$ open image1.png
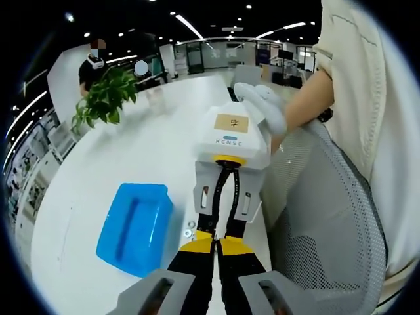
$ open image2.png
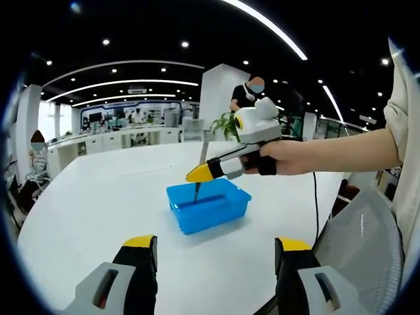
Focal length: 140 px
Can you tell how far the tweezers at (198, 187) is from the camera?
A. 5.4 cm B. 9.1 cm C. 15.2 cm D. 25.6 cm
D. 25.6 cm
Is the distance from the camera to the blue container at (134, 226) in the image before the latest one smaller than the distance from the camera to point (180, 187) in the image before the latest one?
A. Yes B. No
A. Yes
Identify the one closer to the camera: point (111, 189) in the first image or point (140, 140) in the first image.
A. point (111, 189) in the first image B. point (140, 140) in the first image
A. point (111, 189) in the first image
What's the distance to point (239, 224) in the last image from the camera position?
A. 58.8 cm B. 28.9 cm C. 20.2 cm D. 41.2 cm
B. 28.9 cm
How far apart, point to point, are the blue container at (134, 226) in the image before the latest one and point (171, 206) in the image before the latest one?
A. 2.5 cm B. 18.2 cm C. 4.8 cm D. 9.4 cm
D. 9.4 cm
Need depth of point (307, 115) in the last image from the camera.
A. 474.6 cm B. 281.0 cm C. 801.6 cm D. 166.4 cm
A. 474.6 cm
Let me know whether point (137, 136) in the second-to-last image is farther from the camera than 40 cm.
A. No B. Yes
B. Yes
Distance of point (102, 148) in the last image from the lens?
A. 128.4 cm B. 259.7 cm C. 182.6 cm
C. 182.6 cm
